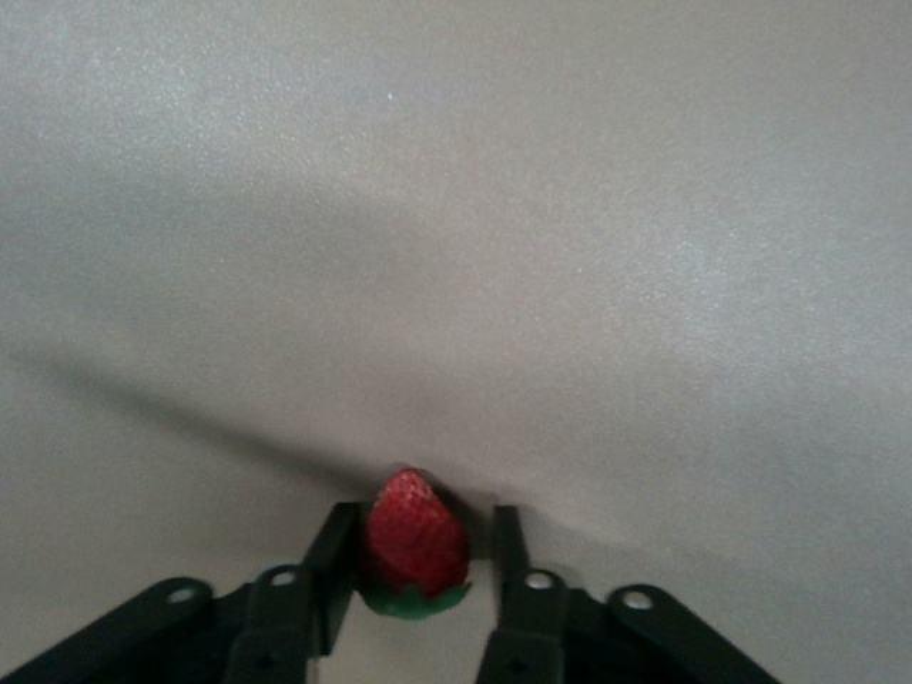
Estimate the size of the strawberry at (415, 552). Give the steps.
Actual size ~ 3.5 cm
Edge pixels: (411, 616), (421, 475)
Apparent size = sqrt((421 - 411)**2 + (616 - 475)**2) = 141 px
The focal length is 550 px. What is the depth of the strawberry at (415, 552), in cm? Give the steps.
Depth = focal length * actual size / apparent size = 550 * 3.5 / 141 = 13.7 cm
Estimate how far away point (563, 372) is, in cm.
15.1
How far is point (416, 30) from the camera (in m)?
0.14
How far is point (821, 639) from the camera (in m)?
0.16
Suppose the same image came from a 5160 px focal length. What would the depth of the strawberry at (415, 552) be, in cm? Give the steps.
Depth = focal length * actual size / apparent size = 5160 * 3.5 / 141 = 128.1 cm
